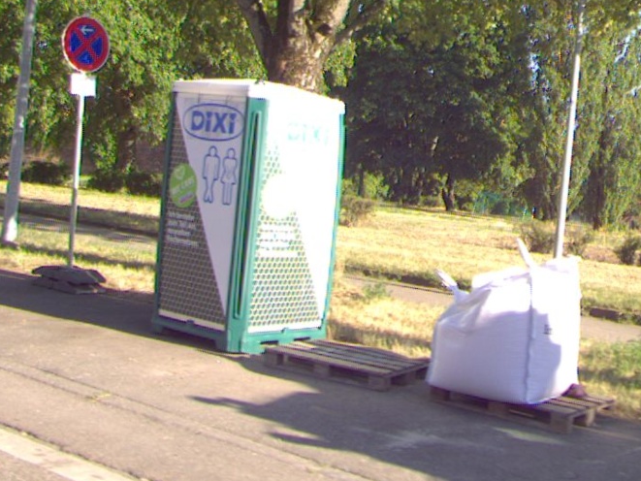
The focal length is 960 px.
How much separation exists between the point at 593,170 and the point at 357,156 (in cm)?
1557

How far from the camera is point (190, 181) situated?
8857 mm

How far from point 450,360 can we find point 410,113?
51.8 m

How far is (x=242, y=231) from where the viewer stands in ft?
27.6

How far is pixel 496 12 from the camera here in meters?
16.4

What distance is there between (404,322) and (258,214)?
2319 mm

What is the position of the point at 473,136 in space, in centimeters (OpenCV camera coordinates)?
(965, -633, 5946)

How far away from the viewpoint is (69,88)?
100ft

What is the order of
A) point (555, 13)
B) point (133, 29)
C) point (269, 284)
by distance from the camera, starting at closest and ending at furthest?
point (269, 284) → point (555, 13) → point (133, 29)

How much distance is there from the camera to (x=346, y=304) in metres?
10.6

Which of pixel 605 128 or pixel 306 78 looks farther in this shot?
pixel 605 128

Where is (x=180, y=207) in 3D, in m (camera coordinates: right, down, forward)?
(-1.20, -0.29, 8.94)

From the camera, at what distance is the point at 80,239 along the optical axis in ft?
53.4

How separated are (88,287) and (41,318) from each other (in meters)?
1.63

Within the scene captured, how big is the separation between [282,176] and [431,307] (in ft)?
12.3

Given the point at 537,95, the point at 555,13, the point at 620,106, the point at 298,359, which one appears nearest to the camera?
the point at 298,359

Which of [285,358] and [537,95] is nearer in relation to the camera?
[285,358]

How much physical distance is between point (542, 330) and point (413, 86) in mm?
53703

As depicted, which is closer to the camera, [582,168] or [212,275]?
[212,275]

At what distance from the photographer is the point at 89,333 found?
9.05 metres

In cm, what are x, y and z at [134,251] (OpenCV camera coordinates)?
(-287, 16, 1616)

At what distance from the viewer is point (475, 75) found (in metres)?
63.5

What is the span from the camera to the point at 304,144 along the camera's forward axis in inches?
344
